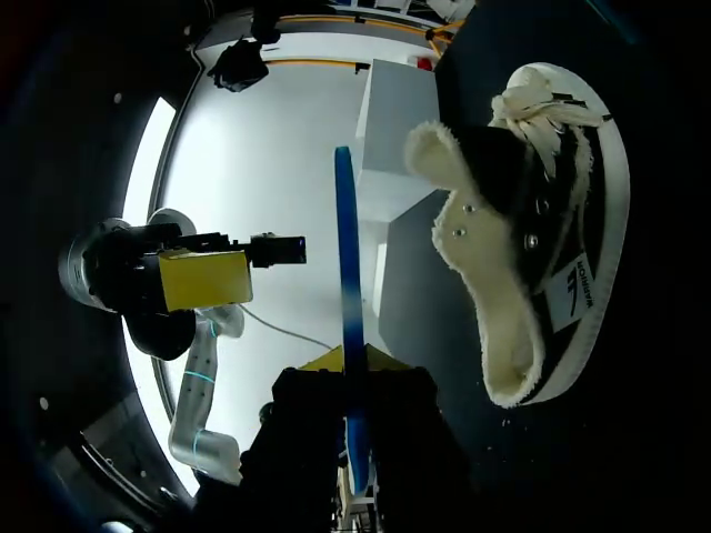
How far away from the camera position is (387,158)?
0.35 m

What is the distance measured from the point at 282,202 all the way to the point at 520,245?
165.4cm

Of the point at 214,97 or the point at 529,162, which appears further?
the point at 214,97

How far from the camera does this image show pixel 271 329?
1.62m

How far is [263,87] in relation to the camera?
4.803ft

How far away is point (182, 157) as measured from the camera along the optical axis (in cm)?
147.1

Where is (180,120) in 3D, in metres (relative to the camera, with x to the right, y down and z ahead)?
(-1.678, -1.364, 1.438)

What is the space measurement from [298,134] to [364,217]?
4.171ft

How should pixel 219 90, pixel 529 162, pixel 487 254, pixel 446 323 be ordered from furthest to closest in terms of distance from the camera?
pixel 219 90 → pixel 446 323 → pixel 487 254 → pixel 529 162

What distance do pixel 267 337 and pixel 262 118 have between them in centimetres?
171.0

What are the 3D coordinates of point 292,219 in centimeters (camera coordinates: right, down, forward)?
(-44.7, -31.0, 158.2)

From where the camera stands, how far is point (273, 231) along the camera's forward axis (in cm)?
158.0

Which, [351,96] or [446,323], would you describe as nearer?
[446,323]

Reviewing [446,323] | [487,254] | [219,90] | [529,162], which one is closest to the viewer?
[529,162]

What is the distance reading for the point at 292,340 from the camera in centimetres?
164.0

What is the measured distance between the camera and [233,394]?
1.62 meters

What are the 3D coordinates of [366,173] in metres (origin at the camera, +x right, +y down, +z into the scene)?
(0.015, -0.147, 0.365)

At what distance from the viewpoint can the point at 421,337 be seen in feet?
1.33

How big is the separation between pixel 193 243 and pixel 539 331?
0.24 metres

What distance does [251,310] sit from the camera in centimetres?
160.1

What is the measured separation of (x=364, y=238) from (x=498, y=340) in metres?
1.55

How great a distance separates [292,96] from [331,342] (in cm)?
196.8
